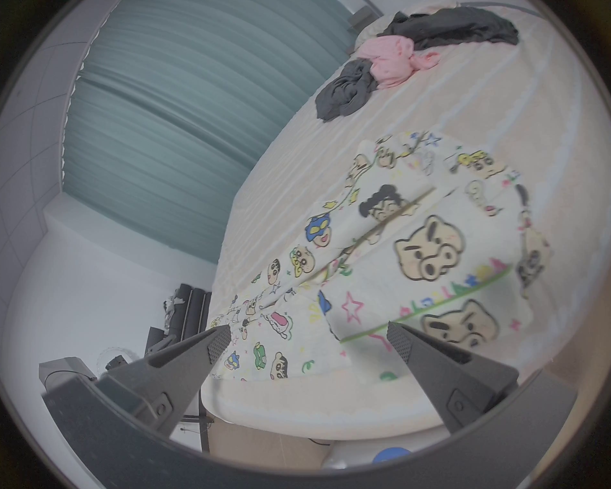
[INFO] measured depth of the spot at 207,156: 1.34m
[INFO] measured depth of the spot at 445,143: 0.14m
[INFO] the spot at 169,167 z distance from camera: 1.29m
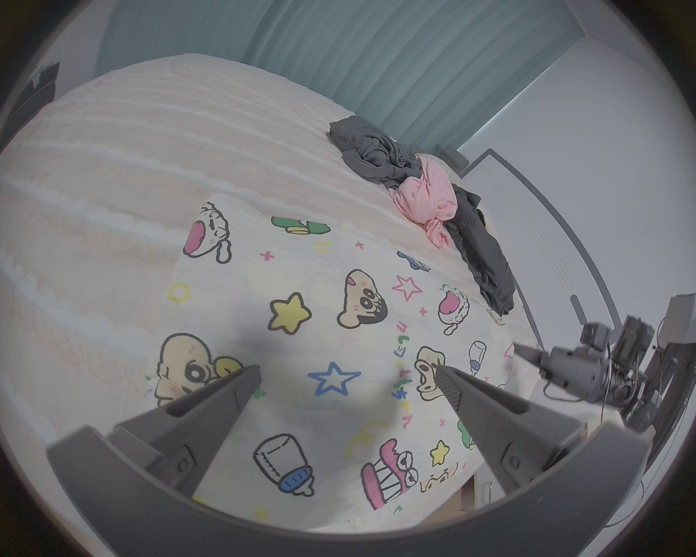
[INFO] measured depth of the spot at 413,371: 0.12m
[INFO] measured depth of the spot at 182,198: 0.12m
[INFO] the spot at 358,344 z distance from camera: 0.11m
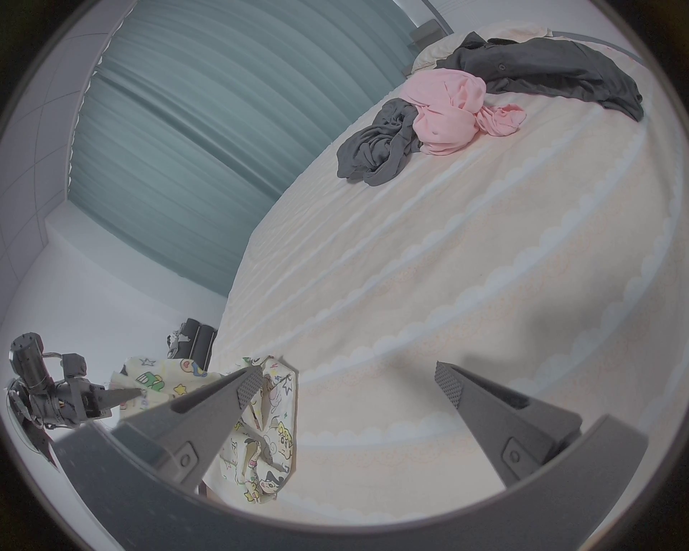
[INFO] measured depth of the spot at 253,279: 0.62m
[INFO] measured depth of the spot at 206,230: 1.55m
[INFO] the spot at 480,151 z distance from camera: 0.18m
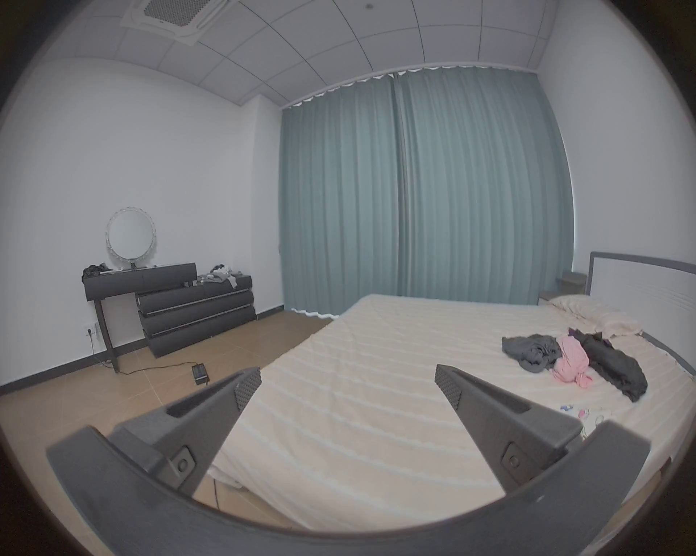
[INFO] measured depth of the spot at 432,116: 1.41m
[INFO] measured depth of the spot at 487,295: 1.49m
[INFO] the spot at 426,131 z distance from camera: 1.46m
